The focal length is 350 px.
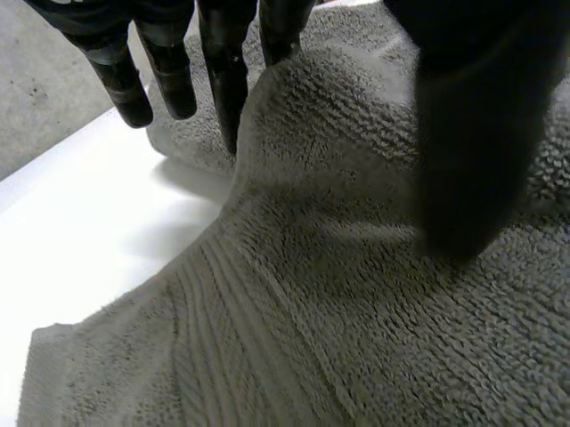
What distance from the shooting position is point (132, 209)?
0.351 m

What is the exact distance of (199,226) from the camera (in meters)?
0.317

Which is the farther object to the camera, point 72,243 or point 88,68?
point 88,68

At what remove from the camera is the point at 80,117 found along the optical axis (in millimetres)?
576

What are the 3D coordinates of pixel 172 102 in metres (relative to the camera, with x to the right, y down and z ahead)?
(-0.057, -0.057, 0.175)

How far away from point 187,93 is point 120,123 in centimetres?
43.7

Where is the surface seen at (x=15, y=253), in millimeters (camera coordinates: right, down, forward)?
(-254, 34, 325)

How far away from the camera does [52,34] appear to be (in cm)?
53.7

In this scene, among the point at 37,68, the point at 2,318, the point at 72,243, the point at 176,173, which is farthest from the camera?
the point at 37,68

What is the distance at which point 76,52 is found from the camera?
56.7 centimetres

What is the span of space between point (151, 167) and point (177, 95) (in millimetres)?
265

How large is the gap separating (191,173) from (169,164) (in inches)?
1.77

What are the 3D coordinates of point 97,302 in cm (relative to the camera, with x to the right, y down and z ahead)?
(-14.2, 6.5, 26.3)

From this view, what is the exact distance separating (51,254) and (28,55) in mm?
379

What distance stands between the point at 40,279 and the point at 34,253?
44 mm

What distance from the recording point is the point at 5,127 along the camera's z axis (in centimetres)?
49.5

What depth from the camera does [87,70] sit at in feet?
1.909

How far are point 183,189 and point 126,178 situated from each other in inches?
3.40

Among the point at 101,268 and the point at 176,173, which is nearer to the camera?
the point at 101,268

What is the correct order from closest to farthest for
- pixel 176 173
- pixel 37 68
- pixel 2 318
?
1. pixel 2 318
2. pixel 176 173
3. pixel 37 68

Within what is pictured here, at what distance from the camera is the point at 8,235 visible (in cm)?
35.1

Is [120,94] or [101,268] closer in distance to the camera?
[120,94]

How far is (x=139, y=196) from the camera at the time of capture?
369 millimetres
